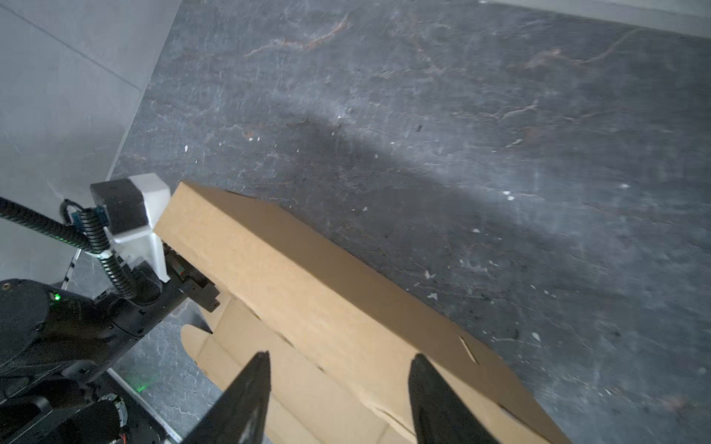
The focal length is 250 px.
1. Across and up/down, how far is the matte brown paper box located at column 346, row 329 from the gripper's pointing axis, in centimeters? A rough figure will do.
1 cm right / 4 cm down.
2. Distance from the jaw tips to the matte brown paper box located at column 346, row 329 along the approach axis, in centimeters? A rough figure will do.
Around 6 cm.
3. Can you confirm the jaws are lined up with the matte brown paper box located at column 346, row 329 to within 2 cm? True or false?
False.
